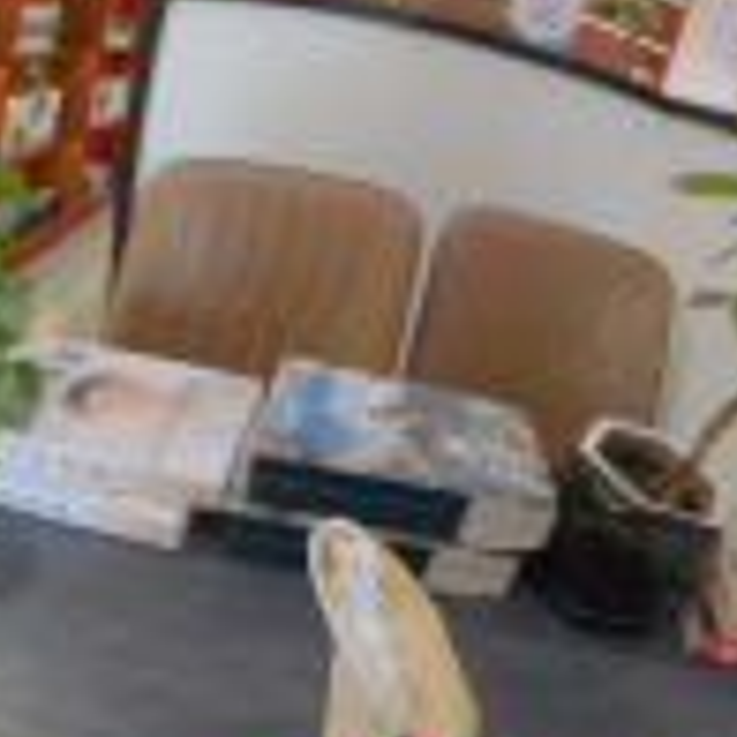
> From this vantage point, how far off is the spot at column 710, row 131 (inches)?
44.2 inches
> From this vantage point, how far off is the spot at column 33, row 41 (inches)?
87.8 inches
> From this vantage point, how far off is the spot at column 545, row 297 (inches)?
38.8 inches
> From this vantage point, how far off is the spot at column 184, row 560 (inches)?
16.6 inches
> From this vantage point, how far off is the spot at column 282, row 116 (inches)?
53.3 inches
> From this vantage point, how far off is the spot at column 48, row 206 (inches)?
119.0 inches
